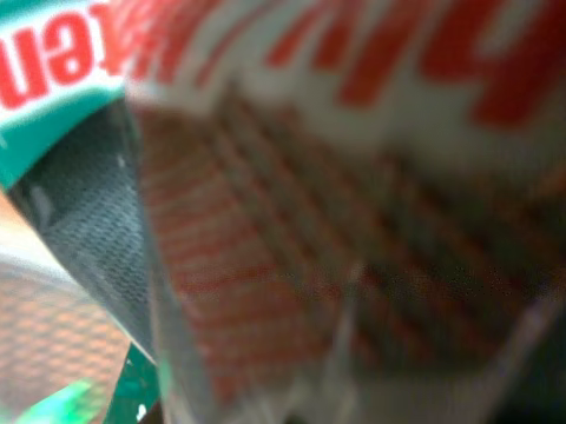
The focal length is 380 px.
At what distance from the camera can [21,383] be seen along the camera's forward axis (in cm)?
37.0

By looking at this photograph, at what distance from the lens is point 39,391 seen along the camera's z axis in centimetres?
37.7

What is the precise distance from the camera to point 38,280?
1.091ft

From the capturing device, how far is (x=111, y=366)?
0.374 metres

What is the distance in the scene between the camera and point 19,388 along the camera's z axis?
0.372 meters

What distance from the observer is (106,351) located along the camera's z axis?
0.365m

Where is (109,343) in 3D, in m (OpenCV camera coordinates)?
(-0.170, 0.129, 0.361)

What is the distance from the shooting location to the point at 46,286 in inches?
13.17

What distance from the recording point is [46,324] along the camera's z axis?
0.347 metres

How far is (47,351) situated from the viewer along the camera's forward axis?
0.358 metres

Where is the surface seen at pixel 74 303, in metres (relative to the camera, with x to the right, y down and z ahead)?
(-0.194, 0.085, 0.342)
